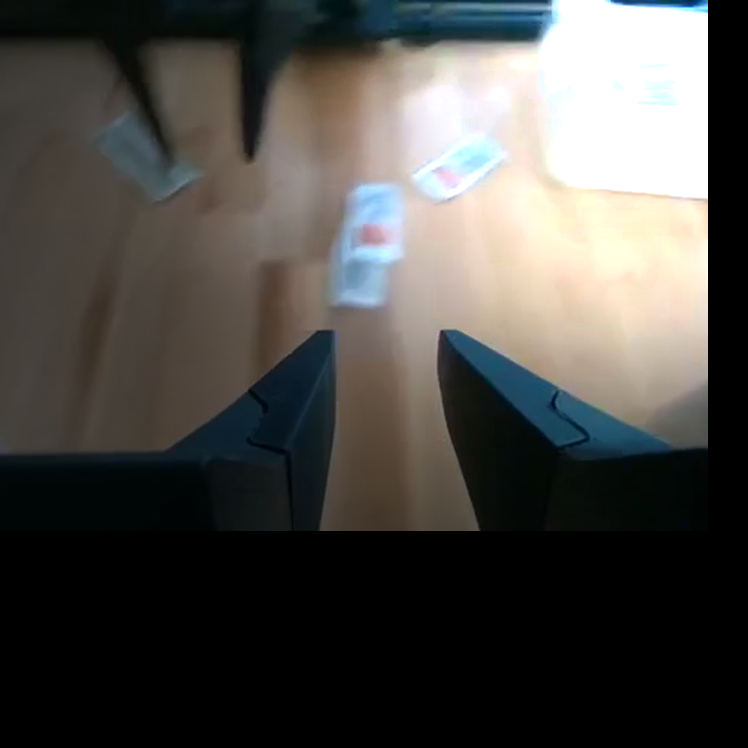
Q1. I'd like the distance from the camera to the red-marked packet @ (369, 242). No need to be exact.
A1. 32 cm

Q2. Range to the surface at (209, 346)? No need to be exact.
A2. 28 cm

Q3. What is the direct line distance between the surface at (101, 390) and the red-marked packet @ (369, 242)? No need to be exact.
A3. 18 cm

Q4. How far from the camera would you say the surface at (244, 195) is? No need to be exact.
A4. 34 cm

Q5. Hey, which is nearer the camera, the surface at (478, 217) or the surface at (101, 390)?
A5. the surface at (101, 390)

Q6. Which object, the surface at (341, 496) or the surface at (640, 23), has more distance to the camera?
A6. the surface at (640, 23)

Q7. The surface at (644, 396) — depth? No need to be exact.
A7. 28 cm

